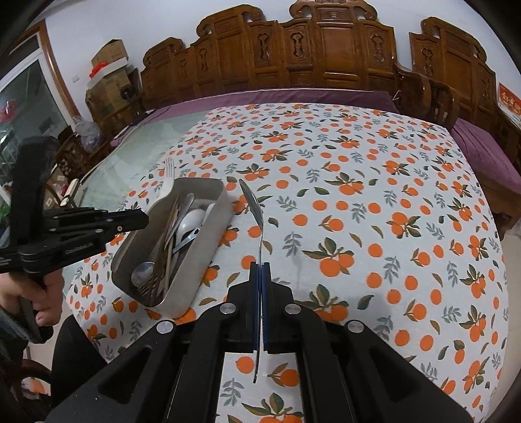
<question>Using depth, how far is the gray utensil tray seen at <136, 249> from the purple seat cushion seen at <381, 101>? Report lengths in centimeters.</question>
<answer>114.7 centimeters</answer>
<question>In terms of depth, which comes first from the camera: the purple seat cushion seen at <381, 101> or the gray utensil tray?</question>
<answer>the gray utensil tray</answer>
